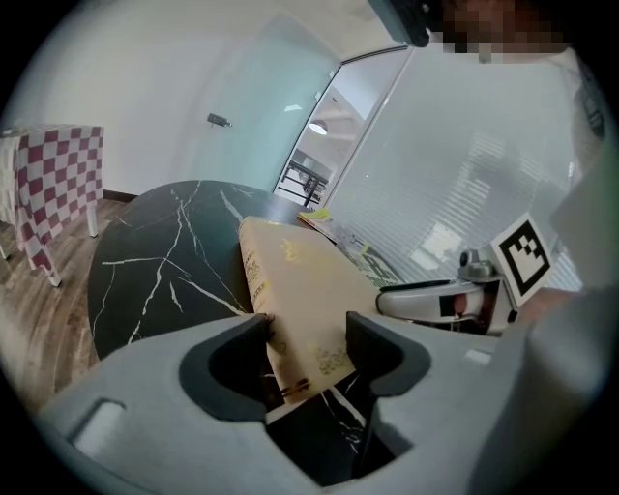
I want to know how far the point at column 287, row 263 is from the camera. 13.1 centimetres
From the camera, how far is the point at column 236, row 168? 122.6 centimetres
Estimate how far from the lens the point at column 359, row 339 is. 7.5 centimetres
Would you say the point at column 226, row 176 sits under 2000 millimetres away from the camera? yes
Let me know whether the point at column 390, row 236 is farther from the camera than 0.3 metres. yes
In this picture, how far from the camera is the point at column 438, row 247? 46.0 centimetres
